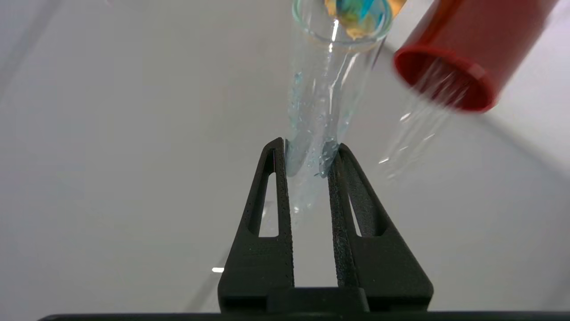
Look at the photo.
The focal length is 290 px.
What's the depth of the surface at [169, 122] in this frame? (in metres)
The depth is 0.403 m.
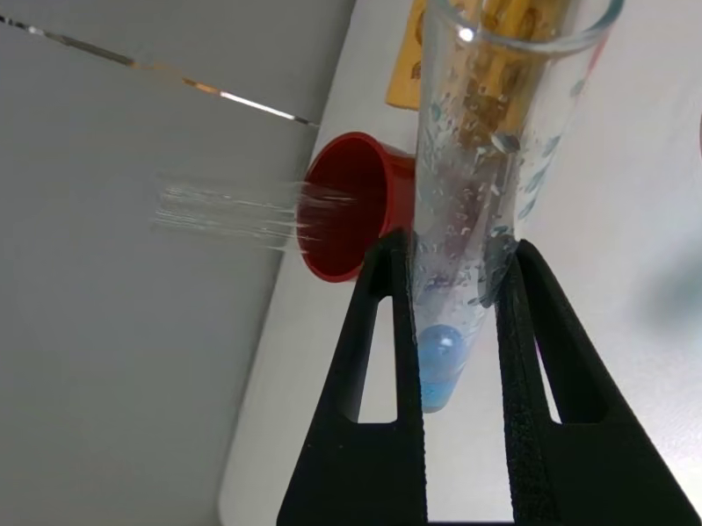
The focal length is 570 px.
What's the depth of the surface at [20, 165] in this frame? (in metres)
The depth is 0.389 m.
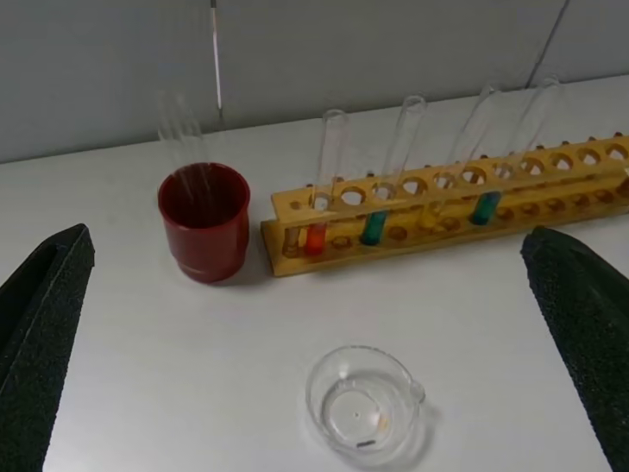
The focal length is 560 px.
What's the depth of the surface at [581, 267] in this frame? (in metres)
The depth is 0.107 m.
